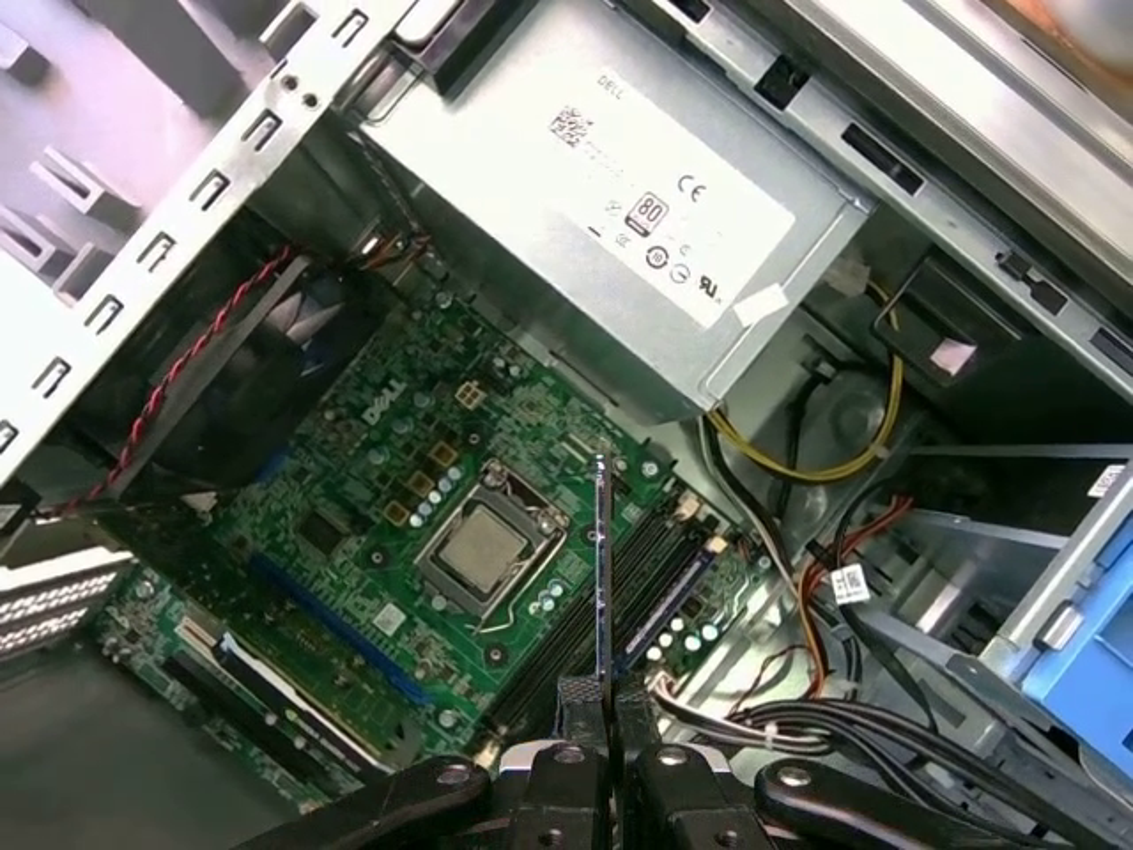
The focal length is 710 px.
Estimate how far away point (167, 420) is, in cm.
20.2
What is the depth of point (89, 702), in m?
0.312
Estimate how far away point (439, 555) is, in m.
0.337
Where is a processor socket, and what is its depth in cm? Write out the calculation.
Pixel: (501, 535)
Opposite edges: (448, 599), (533, 493)
Span in pixels = √((533 − 448)² + (599 − 493)²) = 136 px
Real span ≈ 6.5 cm
Distance = focal length × real span / span in pixels = 710 × 6.5 / 136 = 33.9 cm
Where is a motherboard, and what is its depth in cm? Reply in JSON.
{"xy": [386, 597], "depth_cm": 34.3}
